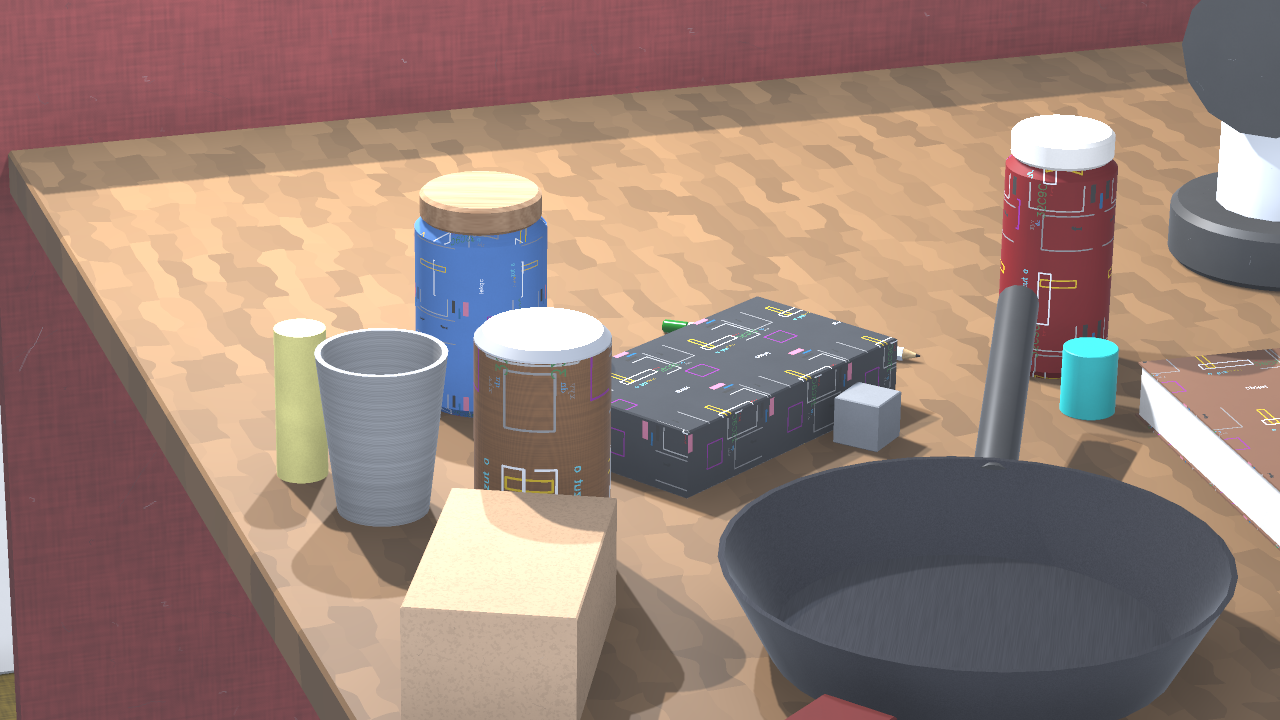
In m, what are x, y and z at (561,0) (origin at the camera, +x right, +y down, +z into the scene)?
(-0.052, -0.237, 2.547)

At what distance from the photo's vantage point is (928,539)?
189.0 centimetres

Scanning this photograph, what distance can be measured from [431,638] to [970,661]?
0.838ft

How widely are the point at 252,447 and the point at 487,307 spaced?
0.143 meters

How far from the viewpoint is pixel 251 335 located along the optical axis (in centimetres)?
216.4

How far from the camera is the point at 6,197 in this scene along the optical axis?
2.469 meters

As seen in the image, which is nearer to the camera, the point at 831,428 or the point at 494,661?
the point at 494,661

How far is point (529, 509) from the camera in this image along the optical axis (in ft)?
5.922

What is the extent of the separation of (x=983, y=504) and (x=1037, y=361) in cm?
23.3

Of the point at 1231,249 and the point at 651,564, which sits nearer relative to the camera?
the point at 651,564

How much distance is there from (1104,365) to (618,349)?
0.277m

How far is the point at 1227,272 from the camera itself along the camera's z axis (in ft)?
7.393

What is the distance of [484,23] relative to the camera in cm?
253.5

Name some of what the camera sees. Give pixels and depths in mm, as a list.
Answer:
- cylinder (1089, 378): 2054 mm
- cup (382, 421): 1894 mm

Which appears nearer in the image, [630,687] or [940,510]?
[630,687]

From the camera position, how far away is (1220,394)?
6.621 feet

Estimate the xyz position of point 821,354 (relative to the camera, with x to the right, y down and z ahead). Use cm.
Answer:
(9.6, -0.3, 204.6)

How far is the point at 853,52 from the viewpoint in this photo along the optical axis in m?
2.632
